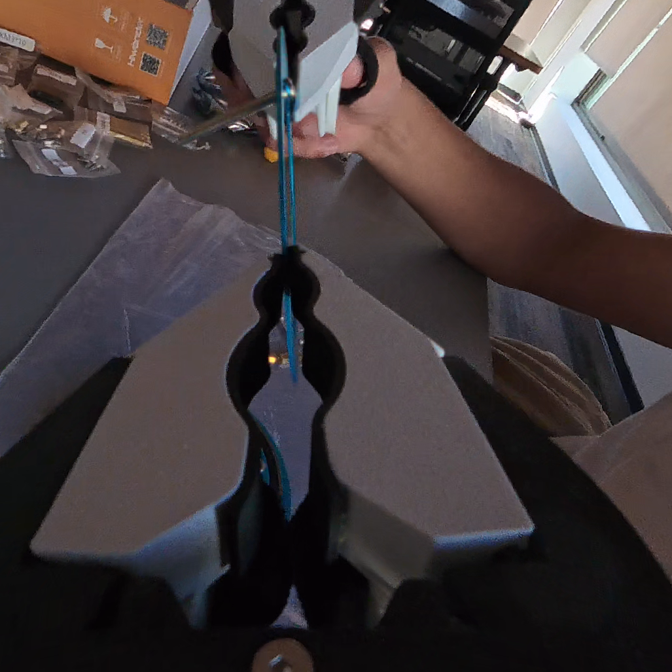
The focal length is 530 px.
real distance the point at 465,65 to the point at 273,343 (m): 2.27
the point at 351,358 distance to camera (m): 0.10
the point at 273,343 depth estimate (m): 0.33
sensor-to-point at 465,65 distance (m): 2.20
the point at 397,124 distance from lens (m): 0.40
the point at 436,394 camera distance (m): 0.09
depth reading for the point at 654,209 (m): 3.03
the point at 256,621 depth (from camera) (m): 0.22
